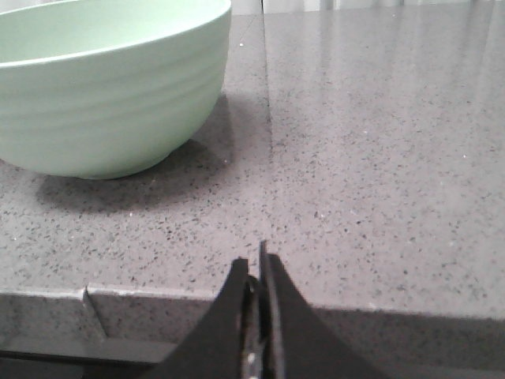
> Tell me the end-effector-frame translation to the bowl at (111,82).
7.2 cm left, then 4.8 cm up, then 9.8 cm forward
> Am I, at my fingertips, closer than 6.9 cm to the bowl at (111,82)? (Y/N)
N
